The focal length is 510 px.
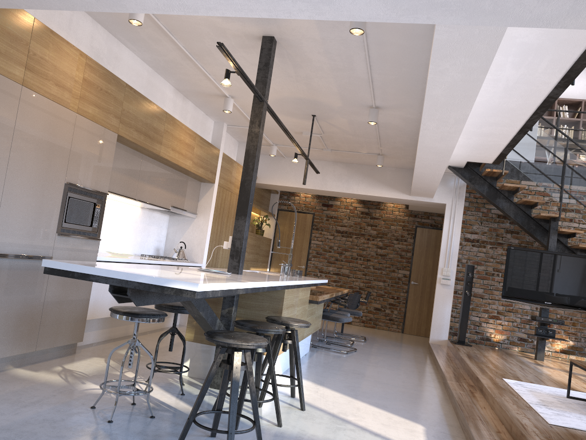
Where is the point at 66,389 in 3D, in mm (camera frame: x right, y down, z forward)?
(-1535, 1091, 3433)

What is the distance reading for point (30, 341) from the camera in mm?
3830

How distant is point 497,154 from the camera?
6761 mm

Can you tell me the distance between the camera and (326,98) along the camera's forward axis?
5505 mm

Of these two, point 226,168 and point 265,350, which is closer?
point 265,350

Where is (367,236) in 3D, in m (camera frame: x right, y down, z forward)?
(1.50, 0.18, 10.22)

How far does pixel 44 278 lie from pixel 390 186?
5878 mm

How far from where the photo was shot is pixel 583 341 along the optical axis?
7658mm

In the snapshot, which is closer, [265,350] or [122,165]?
[265,350]

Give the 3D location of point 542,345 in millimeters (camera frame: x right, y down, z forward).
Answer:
(3463, 1625, 7035)

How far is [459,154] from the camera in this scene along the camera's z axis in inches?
278

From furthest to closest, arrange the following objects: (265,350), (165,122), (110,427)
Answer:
(165,122), (265,350), (110,427)

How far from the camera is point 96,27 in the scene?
437 centimetres

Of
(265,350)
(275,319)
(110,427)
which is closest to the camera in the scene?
(110,427)

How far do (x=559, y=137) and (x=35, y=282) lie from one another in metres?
7.75

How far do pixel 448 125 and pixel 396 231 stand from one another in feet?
19.2

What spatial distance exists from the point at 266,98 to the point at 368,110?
1.89m

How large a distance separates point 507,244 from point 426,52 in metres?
4.89

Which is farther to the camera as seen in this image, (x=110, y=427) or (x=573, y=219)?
(x=573, y=219)

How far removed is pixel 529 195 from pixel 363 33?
5.63 meters

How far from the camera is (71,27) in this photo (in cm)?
406

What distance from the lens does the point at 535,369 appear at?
20.2 ft

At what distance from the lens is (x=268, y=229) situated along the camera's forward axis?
10.5 m
